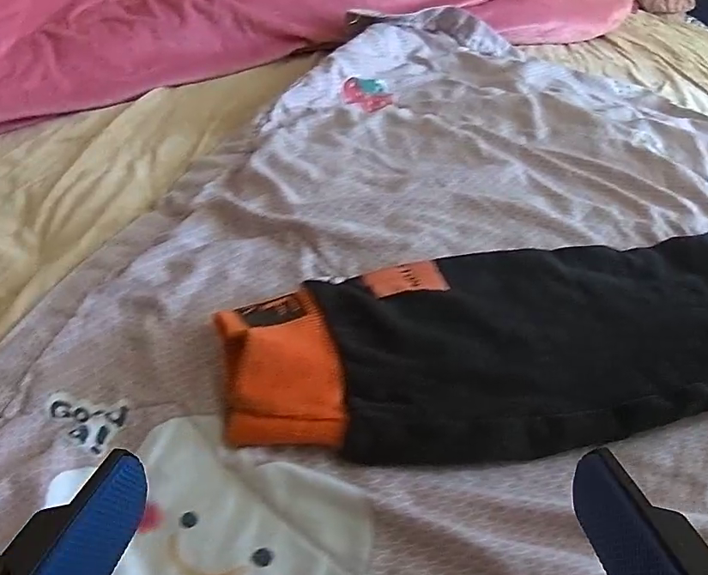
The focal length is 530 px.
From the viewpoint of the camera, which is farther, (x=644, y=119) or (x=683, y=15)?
(x=683, y=15)

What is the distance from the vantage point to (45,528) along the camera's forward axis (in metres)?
0.07

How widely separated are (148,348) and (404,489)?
0.14m

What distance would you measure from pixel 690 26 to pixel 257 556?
183.1 cm

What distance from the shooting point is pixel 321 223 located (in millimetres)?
312

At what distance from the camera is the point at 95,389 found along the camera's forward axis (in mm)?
235

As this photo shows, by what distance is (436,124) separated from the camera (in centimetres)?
43.6

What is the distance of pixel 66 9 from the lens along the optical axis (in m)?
0.55

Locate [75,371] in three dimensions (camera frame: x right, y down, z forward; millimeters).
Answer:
(-142, 41, 241)

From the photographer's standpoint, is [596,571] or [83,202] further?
[83,202]

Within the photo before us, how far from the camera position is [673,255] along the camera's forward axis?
1.038ft

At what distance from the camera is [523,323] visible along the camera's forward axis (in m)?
0.26

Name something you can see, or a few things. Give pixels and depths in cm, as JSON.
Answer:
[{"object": "lilac sheet", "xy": [443, 167], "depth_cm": 38.7}, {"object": "pink duvet", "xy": [152, 15], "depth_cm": 54.7}]

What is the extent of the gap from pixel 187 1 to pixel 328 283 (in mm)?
498

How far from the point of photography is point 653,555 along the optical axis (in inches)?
2.74

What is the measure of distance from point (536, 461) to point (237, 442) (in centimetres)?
13.0

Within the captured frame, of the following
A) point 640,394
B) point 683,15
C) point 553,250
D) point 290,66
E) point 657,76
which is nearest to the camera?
point 640,394

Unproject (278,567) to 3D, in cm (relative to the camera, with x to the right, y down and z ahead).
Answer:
(-2.8, 10.1, 17.1)
